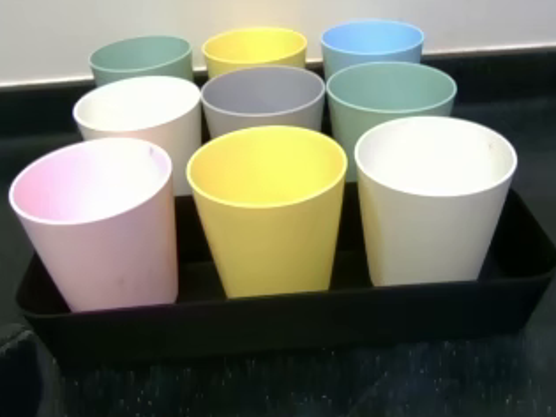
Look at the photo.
Which is nearest the camera out of the yellow cup at (265,207) and point (376,64)?
1: the yellow cup at (265,207)
2: point (376,64)
=> 1: the yellow cup at (265,207)
Please tell me the depth of the pink cup at (96,221) as seen from the camera.
1: 4 cm
2: 13 cm
3: 7 cm
4: 24 cm
=> 4: 24 cm
What distance separates point (323,295) from the camera?
1: 51 cm
2: 26 cm
=> 2: 26 cm
How far away from the viewer does point (383,324) sit?
1: 17 cm
2: 27 cm
=> 2: 27 cm
